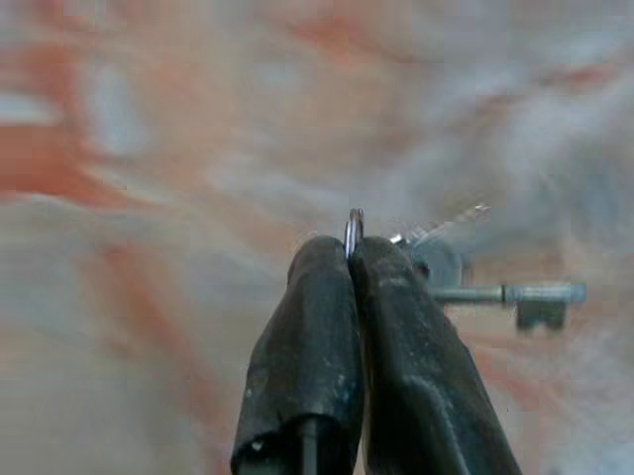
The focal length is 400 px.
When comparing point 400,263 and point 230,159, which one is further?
point 230,159

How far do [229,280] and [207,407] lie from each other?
0.094 meters

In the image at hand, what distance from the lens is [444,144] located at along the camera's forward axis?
0.205 m

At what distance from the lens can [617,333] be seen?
0.411m

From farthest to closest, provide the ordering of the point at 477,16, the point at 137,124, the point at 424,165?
the point at 424,165 > the point at 477,16 > the point at 137,124

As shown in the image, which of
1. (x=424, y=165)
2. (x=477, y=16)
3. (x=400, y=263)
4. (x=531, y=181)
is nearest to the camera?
(x=400, y=263)

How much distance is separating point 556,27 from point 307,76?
0.423 feet

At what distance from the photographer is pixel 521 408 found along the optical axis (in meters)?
0.413

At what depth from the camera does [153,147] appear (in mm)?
157

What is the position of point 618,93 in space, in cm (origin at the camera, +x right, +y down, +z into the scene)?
(17.6, -8.0, 23.2)

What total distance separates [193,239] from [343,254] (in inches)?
4.62

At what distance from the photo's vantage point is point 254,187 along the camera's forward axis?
180 mm

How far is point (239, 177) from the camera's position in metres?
0.175

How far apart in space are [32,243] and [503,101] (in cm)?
22.7

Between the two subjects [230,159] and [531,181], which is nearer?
[230,159]

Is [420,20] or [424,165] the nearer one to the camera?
[420,20]

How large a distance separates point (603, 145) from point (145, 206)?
27.1cm

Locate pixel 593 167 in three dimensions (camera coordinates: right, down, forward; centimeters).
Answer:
(18.0, -4.0, 25.8)

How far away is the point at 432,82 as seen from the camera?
7.29 inches

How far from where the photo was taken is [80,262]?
0.171 meters

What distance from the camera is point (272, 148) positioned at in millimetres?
174

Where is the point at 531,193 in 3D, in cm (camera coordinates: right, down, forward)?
(13.4, -2.3, 24.7)

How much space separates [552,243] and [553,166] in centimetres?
6.7
